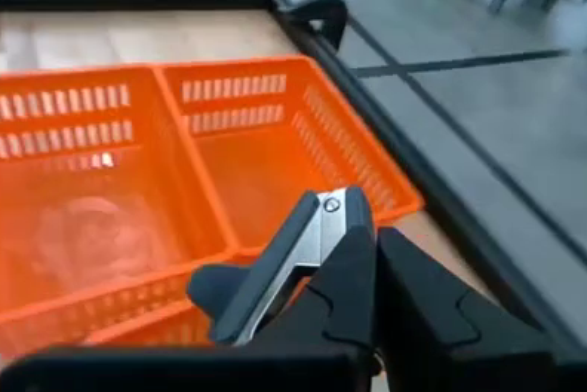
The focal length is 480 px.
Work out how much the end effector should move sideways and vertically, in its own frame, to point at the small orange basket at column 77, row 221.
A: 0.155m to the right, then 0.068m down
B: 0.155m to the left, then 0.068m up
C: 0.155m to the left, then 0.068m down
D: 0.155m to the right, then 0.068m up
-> C: 0.155m to the left, then 0.068m down
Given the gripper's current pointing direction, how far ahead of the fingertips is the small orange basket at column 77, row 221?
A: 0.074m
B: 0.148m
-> B: 0.148m
